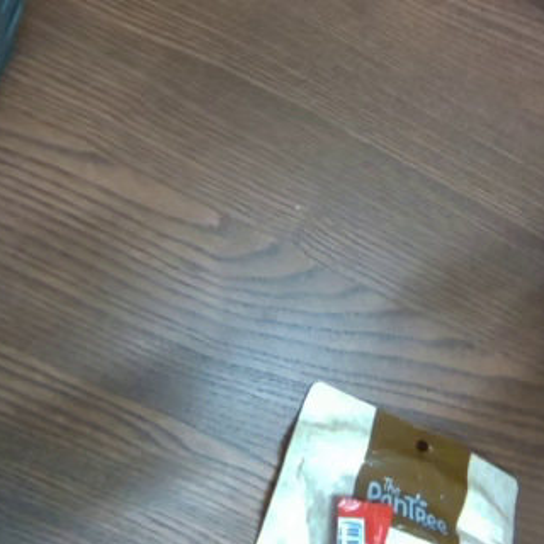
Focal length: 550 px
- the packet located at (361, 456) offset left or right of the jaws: 6.4 centimetres right
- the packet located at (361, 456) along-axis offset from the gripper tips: 18.2 centimetres
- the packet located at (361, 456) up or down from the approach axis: down
